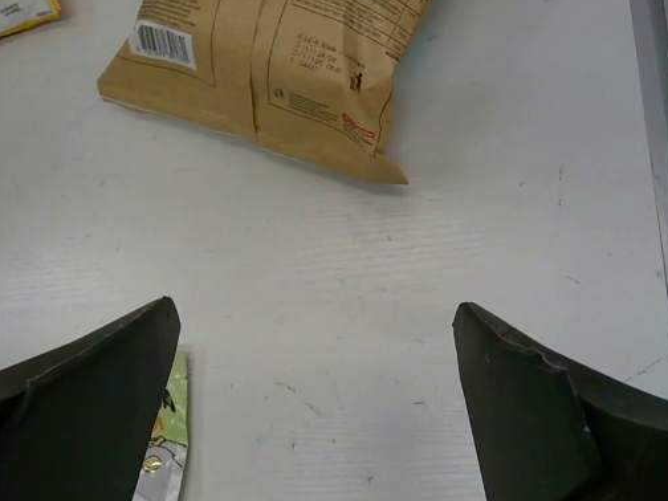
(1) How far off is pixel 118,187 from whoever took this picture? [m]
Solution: Estimated at 0.360 m.
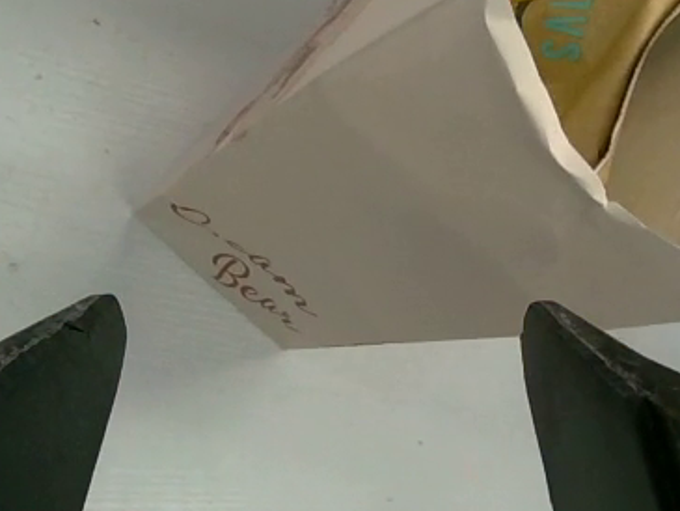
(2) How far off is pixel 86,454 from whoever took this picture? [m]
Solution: Estimated at 0.131 m.
